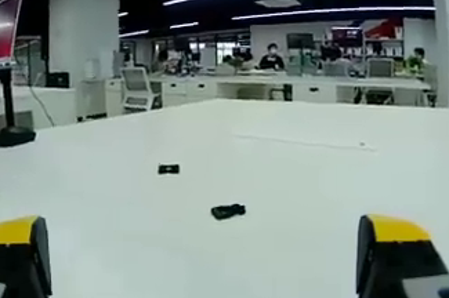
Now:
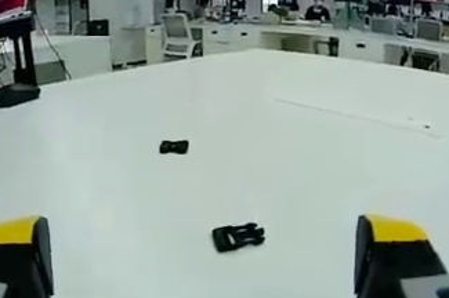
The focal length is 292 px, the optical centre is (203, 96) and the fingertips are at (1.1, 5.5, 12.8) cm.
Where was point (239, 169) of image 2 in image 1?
[220, 183]
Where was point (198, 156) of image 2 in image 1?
[188, 178]
